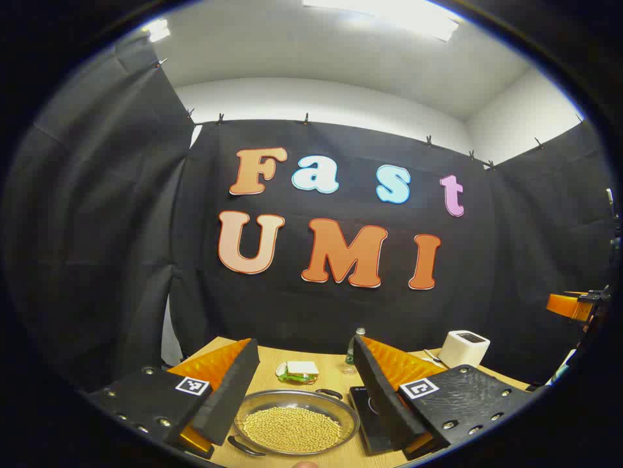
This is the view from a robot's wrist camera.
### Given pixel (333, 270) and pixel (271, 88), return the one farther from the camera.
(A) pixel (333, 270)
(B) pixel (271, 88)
(B) pixel (271, 88)

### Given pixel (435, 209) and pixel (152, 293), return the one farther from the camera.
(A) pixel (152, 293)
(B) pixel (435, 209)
(B) pixel (435, 209)

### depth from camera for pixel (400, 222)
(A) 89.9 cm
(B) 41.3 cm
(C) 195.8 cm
(A) 89.9 cm

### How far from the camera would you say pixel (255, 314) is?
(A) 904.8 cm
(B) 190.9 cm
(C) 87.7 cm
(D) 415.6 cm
(C) 87.7 cm

